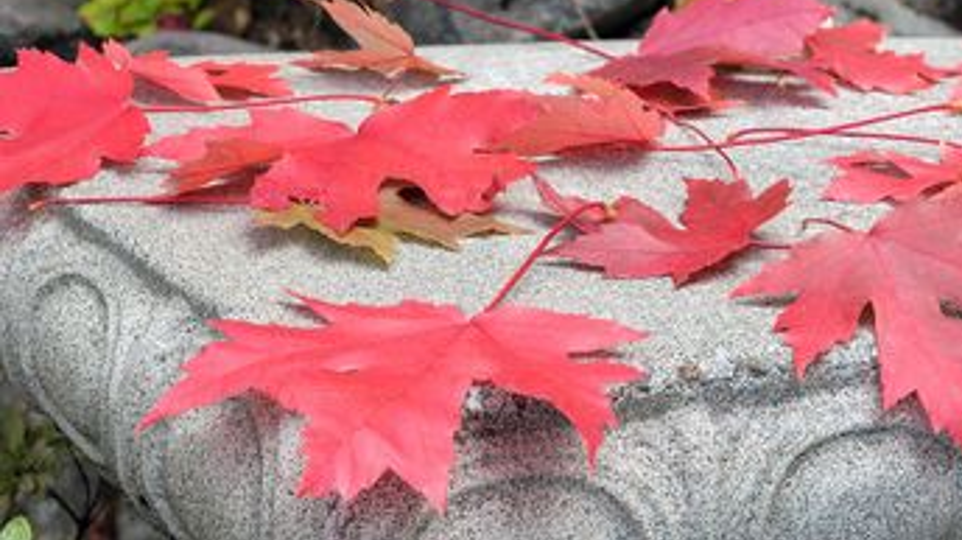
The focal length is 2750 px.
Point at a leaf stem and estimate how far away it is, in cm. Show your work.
Pixel: (247, 104)
Edges: (141, 110), (381, 96)
Size in pixels = sqrt((381 - 141)^2 + (110 - 96)^2) = 240 px
Actual size ≈ 7.9 cm
Depth = focal length * actual size / size in pixels = 2750 * 7.9 / 240 = 90.5 cm
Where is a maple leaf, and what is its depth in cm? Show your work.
Pixel: (401, 381)
Edges: (138, 426), (636, 370)
Size in pixels = sqrt((636 - 138)^2 + (426 - 370)^2) = 501 px
Actual size ≈ 12.3 cm
Depth = focal length * actual size / size in pixels = 2750 * 12.3 / 501 = 67.5 cm
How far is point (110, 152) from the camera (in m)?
0.848
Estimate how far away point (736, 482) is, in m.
0.708
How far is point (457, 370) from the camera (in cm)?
67.3
